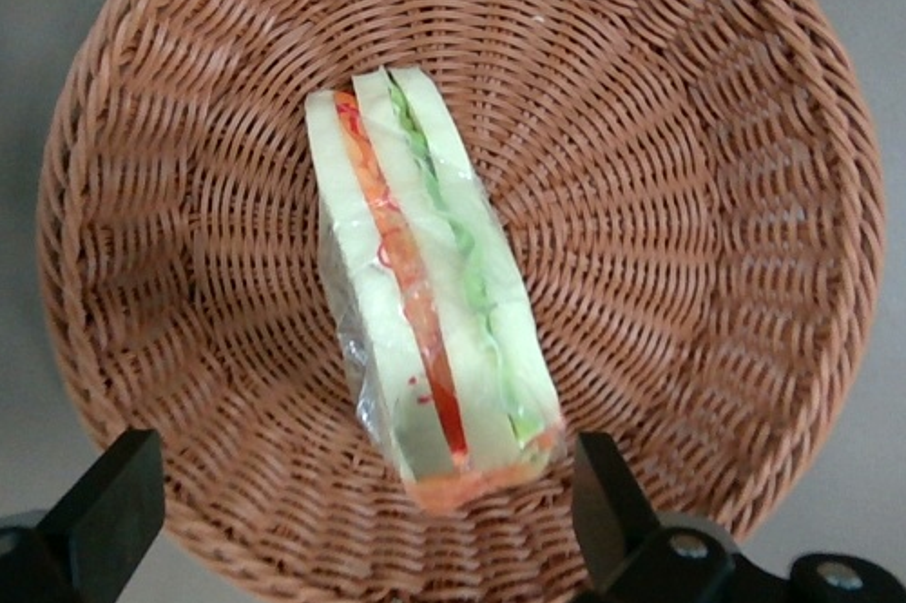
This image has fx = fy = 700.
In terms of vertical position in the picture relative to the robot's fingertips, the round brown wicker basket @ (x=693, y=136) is further up.
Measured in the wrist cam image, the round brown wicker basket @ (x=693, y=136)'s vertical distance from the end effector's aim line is 65 millimeters up.
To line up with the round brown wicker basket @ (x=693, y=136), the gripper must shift right.
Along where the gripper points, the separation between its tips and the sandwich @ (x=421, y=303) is 40 millimeters.
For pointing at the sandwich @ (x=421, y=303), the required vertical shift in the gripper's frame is up.
